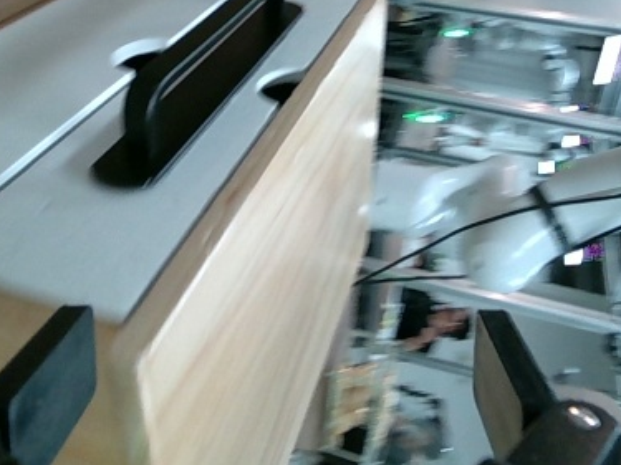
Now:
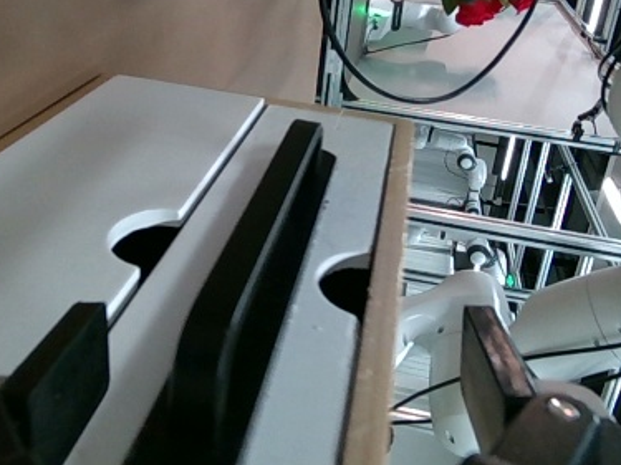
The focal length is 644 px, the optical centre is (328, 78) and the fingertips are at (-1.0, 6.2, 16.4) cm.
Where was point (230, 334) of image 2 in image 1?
[159, 88]
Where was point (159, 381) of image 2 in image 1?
[122, 131]
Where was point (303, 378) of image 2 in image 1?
[224, 135]
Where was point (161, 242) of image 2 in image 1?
[150, 58]
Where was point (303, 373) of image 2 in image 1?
[226, 132]
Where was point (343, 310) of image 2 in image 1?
[271, 103]
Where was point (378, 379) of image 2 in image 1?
[277, 136]
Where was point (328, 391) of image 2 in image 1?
[238, 143]
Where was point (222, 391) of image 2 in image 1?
[153, 125]
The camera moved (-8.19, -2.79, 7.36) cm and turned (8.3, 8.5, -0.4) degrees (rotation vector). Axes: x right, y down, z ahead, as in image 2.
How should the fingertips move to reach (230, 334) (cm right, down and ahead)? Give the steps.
Match in image 1: (159, 88)
Lens distortion: small
Corrected for the turn = (159, 88) rotated by (-8.3, -8.5, 0.4) degrees = (48, 184)
Disparity in x = 48 - 230 = -182 px
Pixels from centre = 48 - 328 = -280 px
Depth = (focal length * move right - pixels from centre * move ahead) / disparity = (644 * (-8.19) - (-280) * 7.36) / (-182) = (-5274.36 - (-2060.8)) / (-182) = -3213.56 / (-182) = 17.7 cm
Right of the camera = (x - centre x) * depth / focal length = (230 - 328) * 17.7 / 644 = -2.7 cm
Down from the camera = (y - centre y) * depth / focal length = (334 - 78) * 17.7 / 644 = 7.0 cm
From the fingertips = (right, down, depth) - fingertips = (-2.7, 7.0, 17.7) - (-1.0, 6.2, 16.4) = (-1.7, 0.8, 1.3) cm
If I closed now, would that point be between the fingertips? maybe
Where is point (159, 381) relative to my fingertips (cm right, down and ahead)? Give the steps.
Match in image 1: (122, 131)
Lens distortion: small
Corrected for the turn = (122, 131) rotated by (-8.3, -8.5, 0.4) degrees = (3, 231)
Disparity in x = 3 - 159 = -156 px
Pixels from centre = 3 - 328 = -325 px
Depth = (focal length * move right - pixels from centre * move ahead) / disparity = (644 * (-8.19) - (-325) * 7.36) / (-156) = (-5274.36 - (-2392)) / (-156) = -2882.36 / (-156) = 18.5 cm
Right of the camera = (x - centre x) * depth / focal length = (159 - 328) * 18.5 / 644 = -4.9 cm
Down from the camera = (y - centre y) * depth / focal length = (381 - 78) * 18.5 / 644 = 8.7 cm
From the fingertips = (right, down, depth) - fingertips = (-4.9, 8.7, 18.5) - (-1.0, 6.2, 16.4) = (-3.9, 2.5, 2.1) cm
If I closed now, would that point be between the fingertips? no
